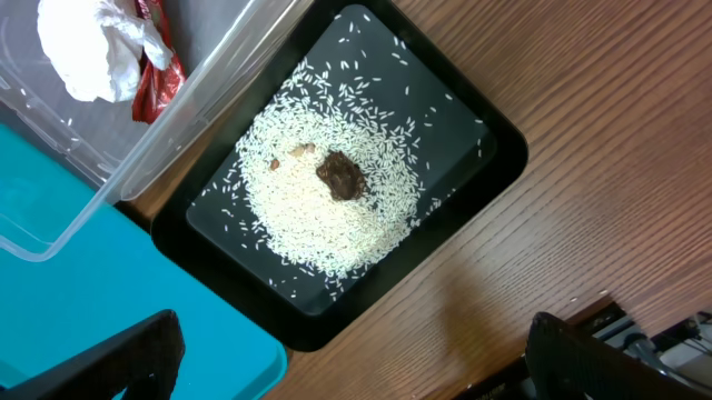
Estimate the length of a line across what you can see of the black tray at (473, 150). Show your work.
True span ≈ 27.8 cm
Edges: (218, 294), (445, 59)
Span in the image = √((445 − 218)² + (294 − 59)²) = 327 px
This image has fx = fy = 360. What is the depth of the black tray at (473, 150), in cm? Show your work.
Depth = focal length × true span ÷ span in the image = 360 × 27.8 ÷ 327 = 30.6 cm
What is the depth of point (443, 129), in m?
0.293
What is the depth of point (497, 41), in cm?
26.9
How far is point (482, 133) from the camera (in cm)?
29.2
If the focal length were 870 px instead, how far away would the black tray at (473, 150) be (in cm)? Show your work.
Depth = focal length × true span ÷ span in the image = 870 × 27.8 ÷ 327 = 74.0 cm
